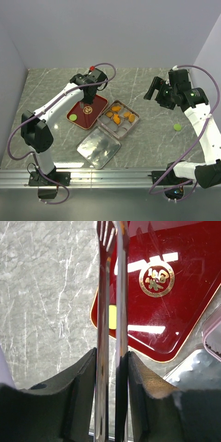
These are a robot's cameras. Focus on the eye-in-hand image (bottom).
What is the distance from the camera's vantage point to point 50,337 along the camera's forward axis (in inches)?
16.34

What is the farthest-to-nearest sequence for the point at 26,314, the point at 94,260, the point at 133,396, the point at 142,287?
the point at 26,314 → the point at 94,260 → the point at 142,287 → the point at 133,396

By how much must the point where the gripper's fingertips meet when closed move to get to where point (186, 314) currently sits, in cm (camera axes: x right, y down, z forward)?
(11.7, -4.5, 12.7)

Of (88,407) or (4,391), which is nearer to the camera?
(4,391)

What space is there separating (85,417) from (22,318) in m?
0.388

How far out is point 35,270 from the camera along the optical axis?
374 mm

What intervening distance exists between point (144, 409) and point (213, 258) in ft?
0.832

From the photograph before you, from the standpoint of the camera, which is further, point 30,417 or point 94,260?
point 94,260

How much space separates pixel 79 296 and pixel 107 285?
21.1 centimetres

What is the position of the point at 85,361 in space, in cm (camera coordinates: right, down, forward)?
(-1.6, 1.9, 11.4)

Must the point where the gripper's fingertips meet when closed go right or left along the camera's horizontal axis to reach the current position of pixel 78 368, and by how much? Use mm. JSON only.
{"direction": "left", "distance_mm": 19}

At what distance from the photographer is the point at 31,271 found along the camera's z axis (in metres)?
0.379

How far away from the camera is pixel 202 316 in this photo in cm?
26.9

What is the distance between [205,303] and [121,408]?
21.5 cm

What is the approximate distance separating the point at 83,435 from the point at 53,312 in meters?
0.321

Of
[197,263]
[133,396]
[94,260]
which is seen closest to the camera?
[133,396]

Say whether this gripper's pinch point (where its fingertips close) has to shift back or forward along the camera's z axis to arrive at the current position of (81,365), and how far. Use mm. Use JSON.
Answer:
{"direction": "back", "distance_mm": 43}

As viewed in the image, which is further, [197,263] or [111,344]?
[111,344]

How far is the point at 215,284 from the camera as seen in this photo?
0.247m

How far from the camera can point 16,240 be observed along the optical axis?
37.0 cm

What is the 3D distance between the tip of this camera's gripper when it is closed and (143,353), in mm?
191

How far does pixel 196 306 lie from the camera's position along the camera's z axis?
0.266 m

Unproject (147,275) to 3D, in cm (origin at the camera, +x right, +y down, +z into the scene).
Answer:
(5.9, -8.8, 28.4)

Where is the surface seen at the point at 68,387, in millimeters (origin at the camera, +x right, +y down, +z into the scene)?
(-17, 23, 74)

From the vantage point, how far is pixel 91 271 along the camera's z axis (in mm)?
324

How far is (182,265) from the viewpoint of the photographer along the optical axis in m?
0.258

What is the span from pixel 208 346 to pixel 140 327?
114 millimetres
